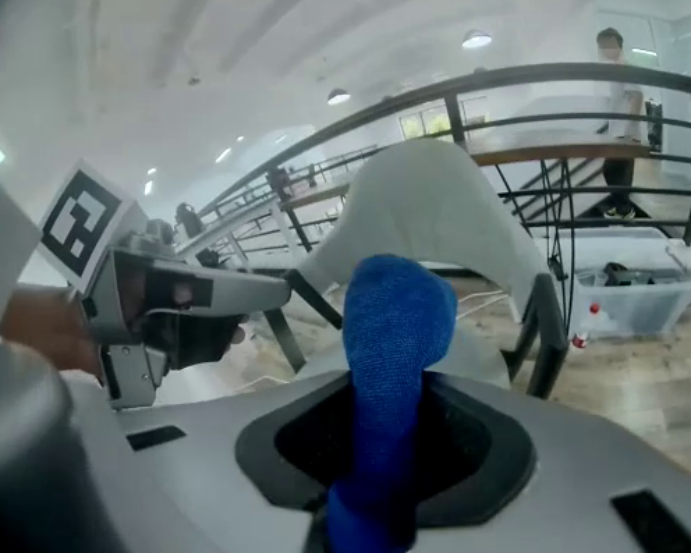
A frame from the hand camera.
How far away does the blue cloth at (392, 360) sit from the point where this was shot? Roughly 0.086 metres from the viewpoint.
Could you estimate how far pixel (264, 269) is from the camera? I'd say 2.435 metres.
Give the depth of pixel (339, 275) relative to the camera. Around 0.534 metres.
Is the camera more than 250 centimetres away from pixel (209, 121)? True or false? True
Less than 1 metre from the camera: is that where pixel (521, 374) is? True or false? True
